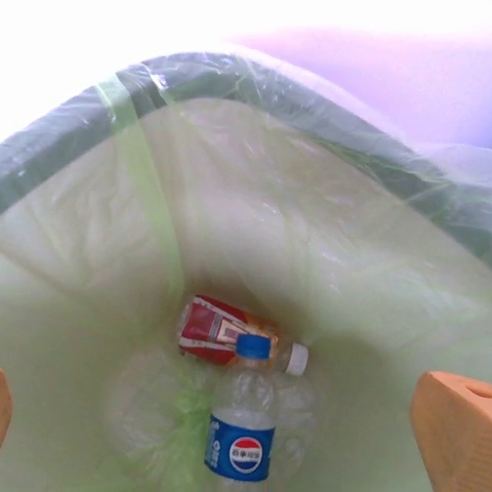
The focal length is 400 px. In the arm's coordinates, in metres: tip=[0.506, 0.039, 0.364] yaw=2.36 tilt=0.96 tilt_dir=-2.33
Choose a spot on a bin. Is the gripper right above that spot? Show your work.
Bin: at (36, 144)
Going straight down, the gripper lands at: (225, 439)
Error right in the image ≈ -0.084 m
Error up in the image ≈ 0.116 m
Image right, in the arm's axes = (cos(yaw), sin(yaw)) = (cos(2.36), sin(2.36)) = (-0.710, 0.704)
Image up, in the arm's axes = (-sin(yaw), cos(yaw)) = (-0.704, -0.710)
Move = error right · image right + error up · image up = -0.084 · (-0.710, 0.704) + 0.116 · (-0.704, -0.710) = (-0.022, -0.141) m
Target = tip + move = (0.506, 0.039) + (-0.022, -0.141) = (0.484, -0.102) m
Distance to move = √((-0.022)² + (-0.141)²) = 0.143 m
Lined up (within 0.02 m)? 0.143 ≥ 0.02, so no
